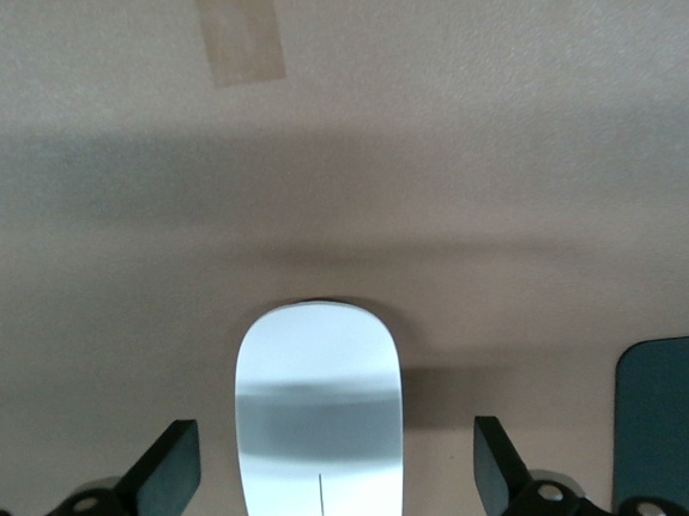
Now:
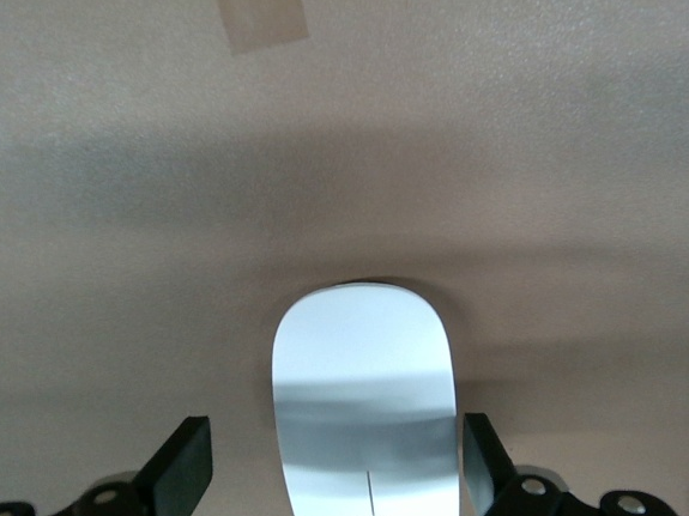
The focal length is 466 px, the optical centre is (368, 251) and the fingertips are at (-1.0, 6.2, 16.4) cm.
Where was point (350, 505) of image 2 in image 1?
[301, 503]
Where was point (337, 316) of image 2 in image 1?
[298, 330]
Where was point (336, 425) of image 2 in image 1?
[293, 425]
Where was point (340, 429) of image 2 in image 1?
[297, 428]
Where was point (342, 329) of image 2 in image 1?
[302, 342]
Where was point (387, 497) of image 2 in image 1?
[336, 490]
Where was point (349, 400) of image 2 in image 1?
[306, 403]
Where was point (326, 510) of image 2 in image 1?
[278, 505]
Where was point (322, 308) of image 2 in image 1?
[285, 322]
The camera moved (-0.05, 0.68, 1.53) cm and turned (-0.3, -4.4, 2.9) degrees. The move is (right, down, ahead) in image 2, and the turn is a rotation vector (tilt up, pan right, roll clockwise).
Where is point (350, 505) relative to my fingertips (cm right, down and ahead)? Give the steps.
In image 1: (301, 503)
Lens distortion: small
Corrected for the turn = (301, 503) rotated by (0.3, 4.4, -2.9) degrees = (350, 500)
Parallax in y = 500 - 505 = -5 px, too small to triangulate
Estimated depth: about 15.8 cm
Right of the camera = (x - centre x) * depth / focal length = (350 - 368) * 15.8 / 466 = -0.6 cm
Down from the camera = (y - centre y) * depth / focal length = (505 - 251) * 15.8 / 466 = 8.6 cm
From the fingertips = (right, down, depth) - fingertips = (-0.6, 8.6, 15.8) - (-1.0, 6.2, 16.4) = (0.4, 2.4, -0.6) cm
Between the fingers? no
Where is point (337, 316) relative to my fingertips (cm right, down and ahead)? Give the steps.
In image 1: (298, 330)
Lens distortion: small
Corrected for the turn = (298, 330) rotated by (0.3, 4.4, -2.9) degrees = (338, 329)
Parallax in y = 329 - 316 = 13 px
Pixels from centre = 329 - 251 = 78 px
Depth = (focal length * move down - pixels from centre * move ahead) / parallax = (466 * 0.68 - 78 * 1.53) / 13 = (316.88 - 119.34) / 13 = 197.54 / 13 = 15.2 cm
Right of the camera = (x - centre x) * depth / focal length = (337 - 368) * 15.2 / 466 = -1.0 cm
Down from the camera = (y - centre y) * depth / focal length = (316 - 251) * 15.2 / 466 = 2.1 cm
From the fingertips = (right, down, depth) - fingertips = (-1.0, 2.1, 15.2) - (-1.0, 6.2, 16.4) = (0.0, -4.1, -1.2) cm
Between the fingers? no
